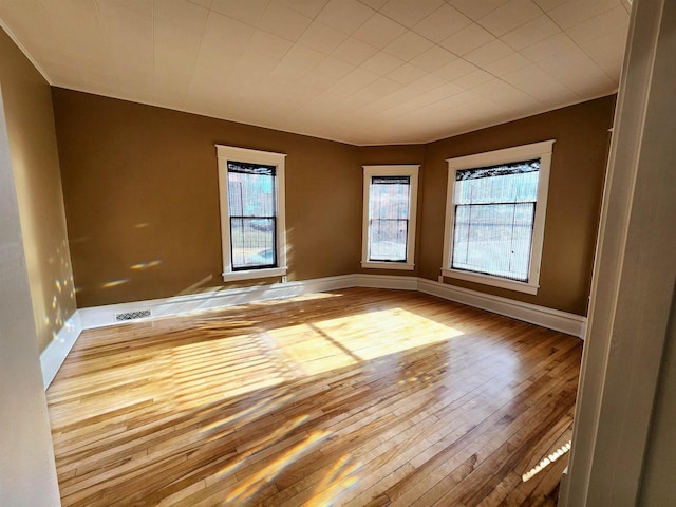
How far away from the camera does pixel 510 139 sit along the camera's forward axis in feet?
12.3

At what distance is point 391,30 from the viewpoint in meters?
2.03

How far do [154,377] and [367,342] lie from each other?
1938 mm

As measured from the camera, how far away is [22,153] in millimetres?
2219

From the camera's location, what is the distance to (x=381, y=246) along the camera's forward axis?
5305 millimetres

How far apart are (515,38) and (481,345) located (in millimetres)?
2710

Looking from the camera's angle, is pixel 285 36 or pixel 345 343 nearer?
pixel 285 36

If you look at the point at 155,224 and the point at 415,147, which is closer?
the point at 155,224

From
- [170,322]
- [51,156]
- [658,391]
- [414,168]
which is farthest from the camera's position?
[414,168]

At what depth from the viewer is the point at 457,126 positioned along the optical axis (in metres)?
4.05

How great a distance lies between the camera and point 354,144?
5.03 m

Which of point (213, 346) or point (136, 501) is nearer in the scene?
point (136, 501)

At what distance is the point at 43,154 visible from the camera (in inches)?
103

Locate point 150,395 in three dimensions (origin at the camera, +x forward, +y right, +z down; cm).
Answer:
(208, -139, 105)

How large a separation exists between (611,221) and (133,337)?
385 centimetres

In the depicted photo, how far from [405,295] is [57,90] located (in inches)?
202

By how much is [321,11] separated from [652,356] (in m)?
2.36

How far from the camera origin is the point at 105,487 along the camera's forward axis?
1384 mm

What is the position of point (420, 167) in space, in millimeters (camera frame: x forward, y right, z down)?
(4938, 1457, -1512)

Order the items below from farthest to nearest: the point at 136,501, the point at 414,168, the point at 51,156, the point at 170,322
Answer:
1. the point at 414,168
2. the point at 170,322
3. the point at 51,156
4. the point at 136,501

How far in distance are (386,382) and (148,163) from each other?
364cm

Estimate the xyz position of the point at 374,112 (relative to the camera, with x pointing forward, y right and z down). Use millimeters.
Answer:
(3596, 466, -1804)

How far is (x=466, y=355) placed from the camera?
2.73 metres
